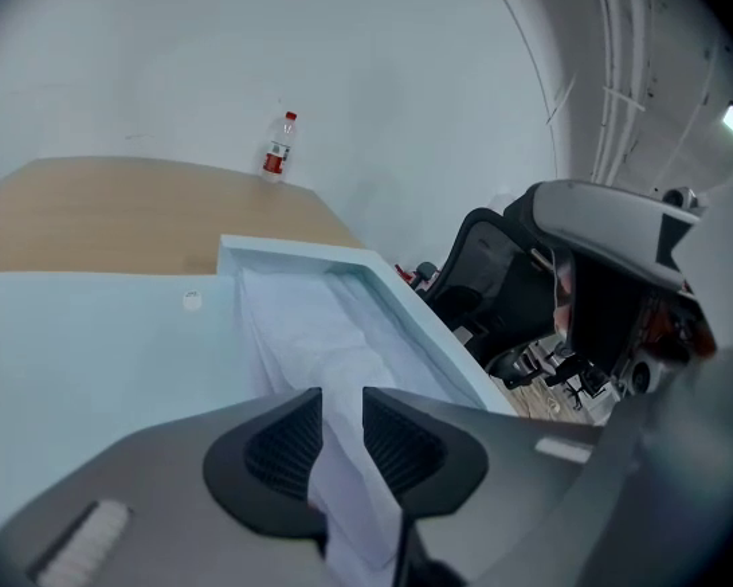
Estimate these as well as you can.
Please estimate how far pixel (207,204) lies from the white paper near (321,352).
14.3 inches.

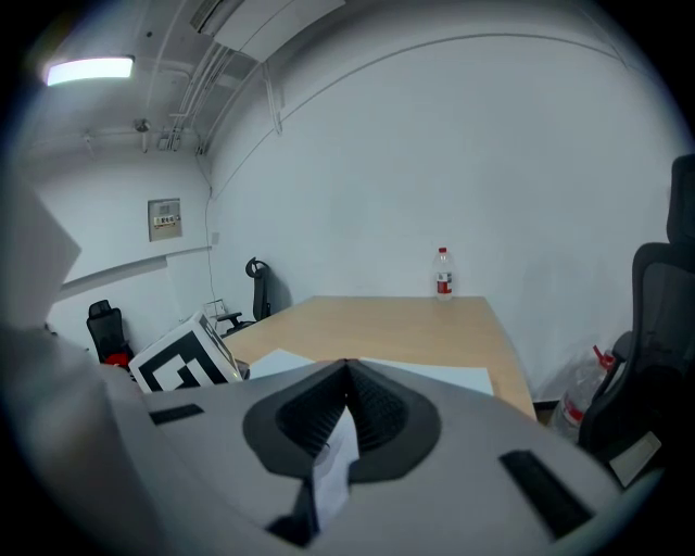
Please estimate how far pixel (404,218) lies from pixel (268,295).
52.8 inches.

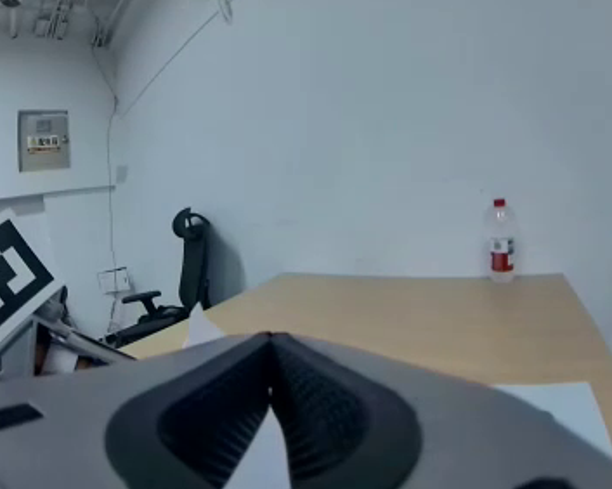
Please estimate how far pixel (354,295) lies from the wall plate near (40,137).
103.8 inches.

